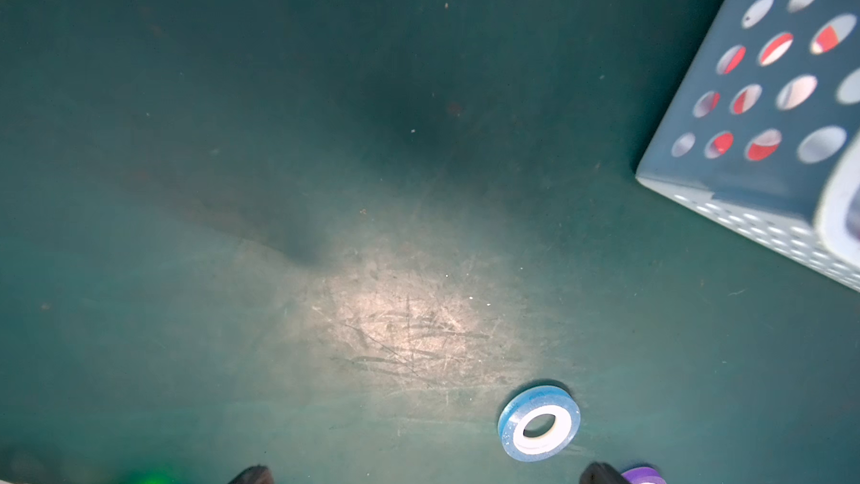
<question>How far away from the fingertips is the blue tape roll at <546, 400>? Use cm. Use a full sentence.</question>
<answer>Measured at the fingertips, my distance to the blue tape roll at <546, 400> is 13.0 cm.</answer>
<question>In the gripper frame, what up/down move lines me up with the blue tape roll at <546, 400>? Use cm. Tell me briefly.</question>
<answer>It's 6.7 cm down in the gripper's frame.</answer>
